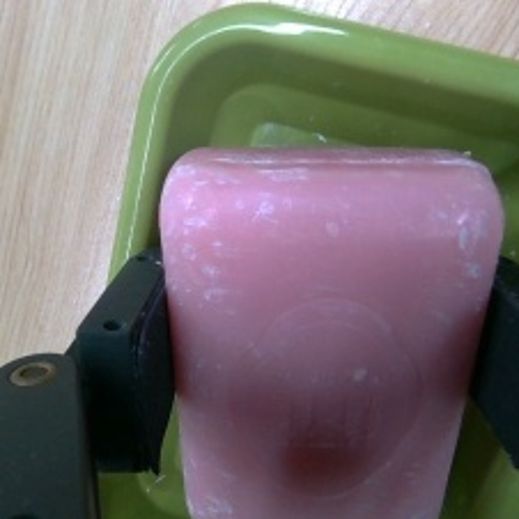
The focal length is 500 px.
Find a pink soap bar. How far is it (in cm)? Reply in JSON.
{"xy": [331, 244], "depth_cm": 6.9}
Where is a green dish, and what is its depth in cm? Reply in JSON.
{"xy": [272, 74], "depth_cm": 10.1}
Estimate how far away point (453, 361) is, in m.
0.08
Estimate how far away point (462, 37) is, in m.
0.11
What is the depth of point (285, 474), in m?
0.08
